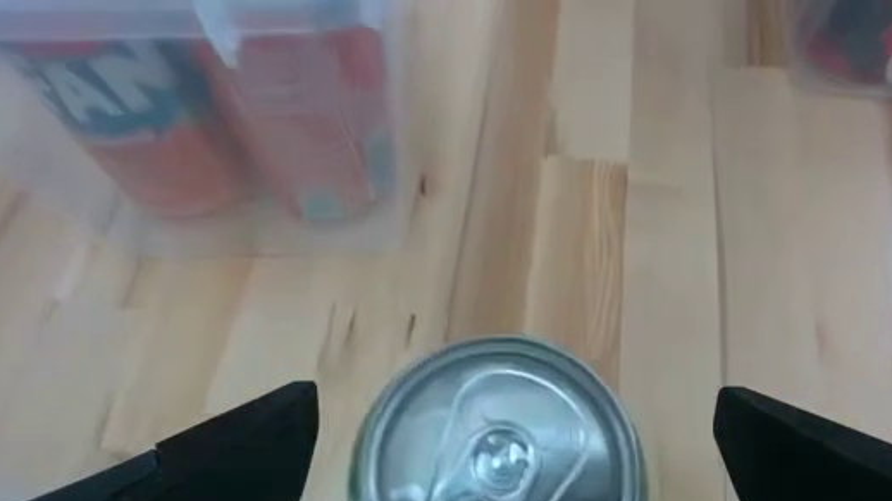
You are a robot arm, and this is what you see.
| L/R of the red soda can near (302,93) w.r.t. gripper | left |
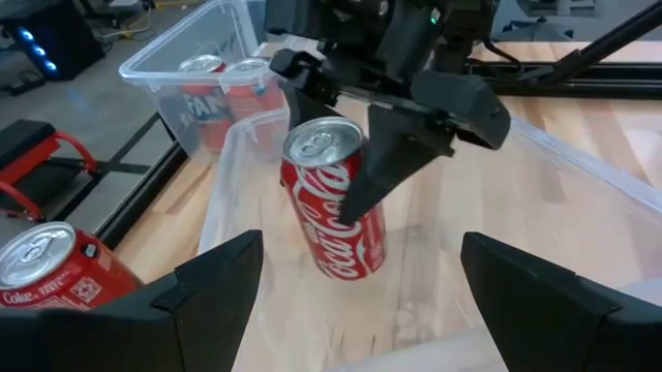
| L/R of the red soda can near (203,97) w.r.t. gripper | left |
